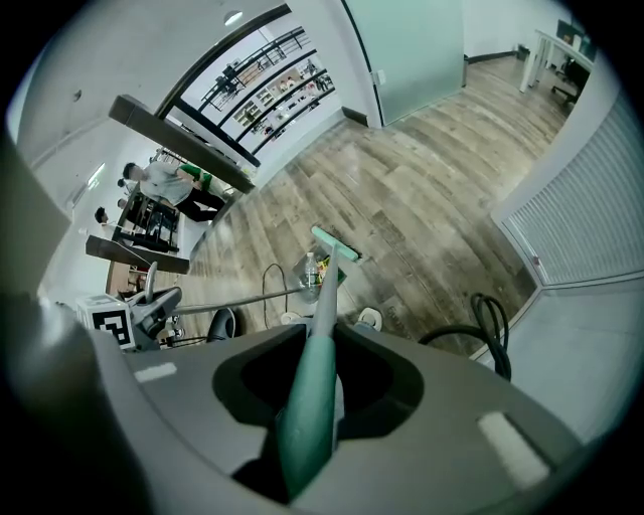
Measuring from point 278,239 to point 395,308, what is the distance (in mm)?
812

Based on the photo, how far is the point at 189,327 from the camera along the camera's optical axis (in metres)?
1.406

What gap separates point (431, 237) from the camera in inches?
24.17

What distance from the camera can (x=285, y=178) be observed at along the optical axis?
3.645ft

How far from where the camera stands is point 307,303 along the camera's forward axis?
811 mm

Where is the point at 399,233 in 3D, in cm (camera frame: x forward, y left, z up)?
(68.1, -37.2, 9.3)

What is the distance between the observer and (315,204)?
36.50 inches

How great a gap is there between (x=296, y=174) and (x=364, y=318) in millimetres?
1068

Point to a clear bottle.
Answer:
[307, 270]

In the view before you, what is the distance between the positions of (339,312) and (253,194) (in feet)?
3.997

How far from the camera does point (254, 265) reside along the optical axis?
105.4 cm

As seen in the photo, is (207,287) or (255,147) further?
(207,287)

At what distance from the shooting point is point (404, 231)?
2.210ft

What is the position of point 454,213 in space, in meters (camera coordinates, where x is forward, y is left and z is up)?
(0.580, -0.632, 0.190)

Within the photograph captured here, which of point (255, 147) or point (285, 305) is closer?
point (285, 305)

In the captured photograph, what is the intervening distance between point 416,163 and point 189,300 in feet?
8.436

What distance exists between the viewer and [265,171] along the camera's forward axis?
44.46 inches

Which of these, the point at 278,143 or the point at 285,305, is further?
the point at 278,143
